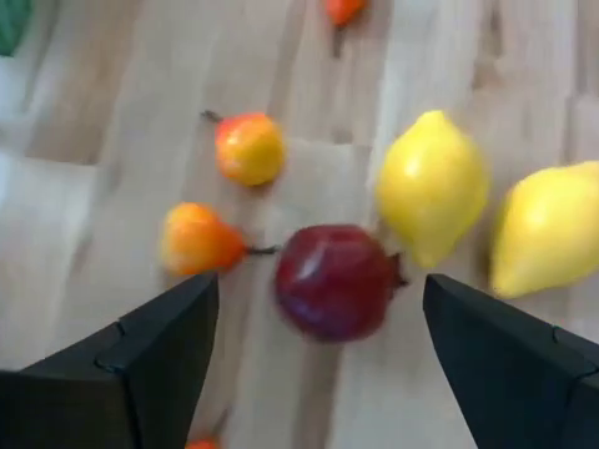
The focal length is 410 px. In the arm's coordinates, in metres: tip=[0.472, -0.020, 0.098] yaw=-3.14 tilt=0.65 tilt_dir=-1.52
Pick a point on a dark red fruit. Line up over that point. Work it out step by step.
Dark red fruit: pixel (337, 281)
Going straight down, the gripper lands at: (320, 308)
Error right in the image ≈ 0.006 m
Error up in the image ≈ 0.009 m
Image right, in the arm's axes = (cos(yaw), sin(yaw)) = (cos(-3.14), sin(-3.14)) = (-1.000, -0.002)
Image up, in the arm's axes = (-sin(yaw), cos(yaw)) = (0.002, -1.000)
Move = error right * image right + error up * image up = 0.006 * (-1.000, -0.002) + 0.009 * (0.002, -1.000) = (-0.006, -0.009) m
Target = tip + move = (0.472, -0.020) + (-0.006, -0.009) = (0.466, -0.029) m
Distance to move = sqrt((-0.006)^2 + (-0.009)^2) = 0.011 m
Lined up already (within 0.02 m)? 0.011 < 0.02, so yes
